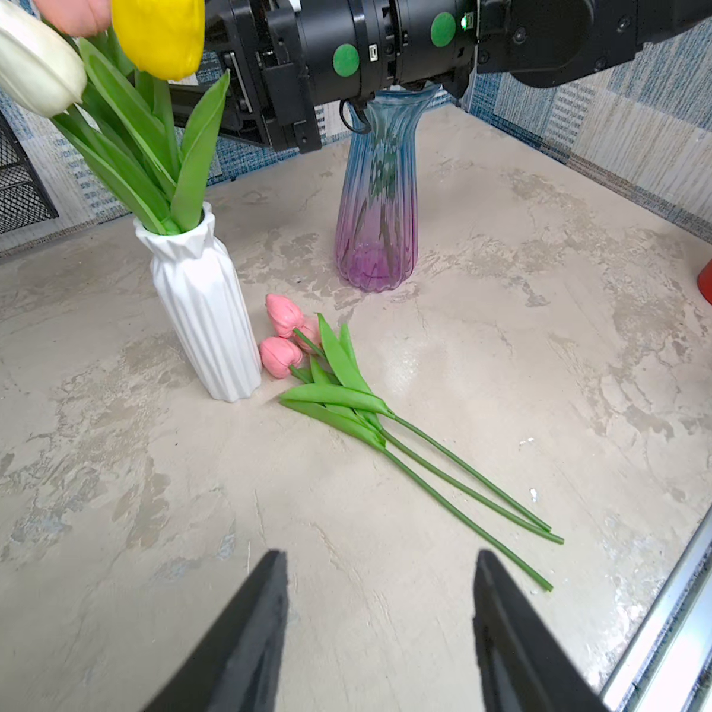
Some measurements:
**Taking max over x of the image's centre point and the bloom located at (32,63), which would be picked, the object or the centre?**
the centre

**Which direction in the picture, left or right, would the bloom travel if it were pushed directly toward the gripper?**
right

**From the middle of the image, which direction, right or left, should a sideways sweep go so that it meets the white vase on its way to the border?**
left

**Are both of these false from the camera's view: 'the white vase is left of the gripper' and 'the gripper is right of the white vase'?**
no

